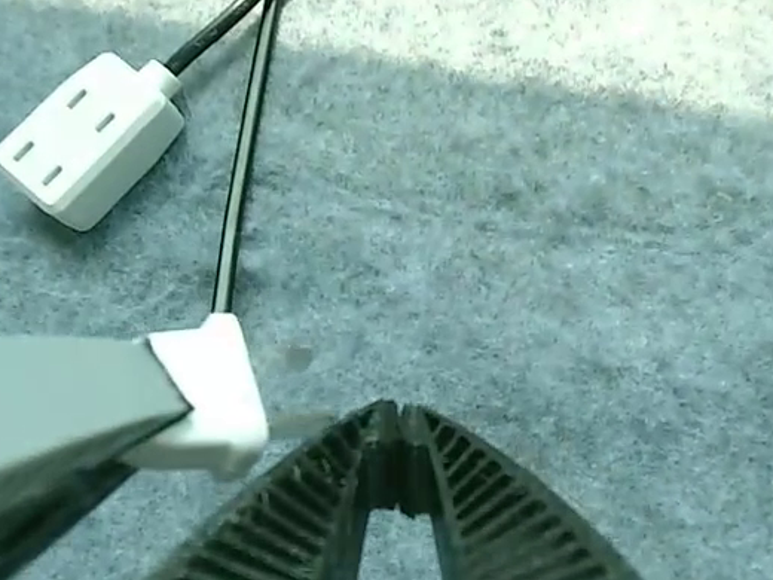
The physical length of the outlet socket comes to roughly 2.2 inches.
